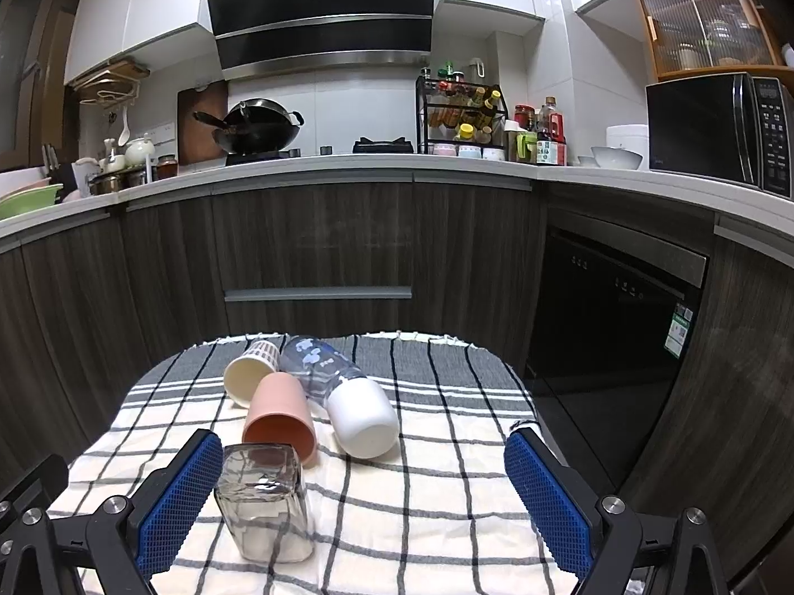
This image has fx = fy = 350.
**Question:** In comparison with the dishwasher, is the pink cup positioned left or right in the photo? Format: JSON
**Answer:** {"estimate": "left"}

**Question:** is a 1 inch opening between the fingers too small for the white cap located at x=359, y=409? Format: JSON
**Answer:** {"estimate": true}

**Question:** Looking at the picture, is the dishwasher down or up from the pink cup? Just say which. Format: JSON
**Answer:** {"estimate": "up"}

**Question:** The dishwasher is where the checked cloth located at x=431, y=573 has to end up. Which way does it move, left or right? Format: JSON
**Answer:** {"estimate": "right"}

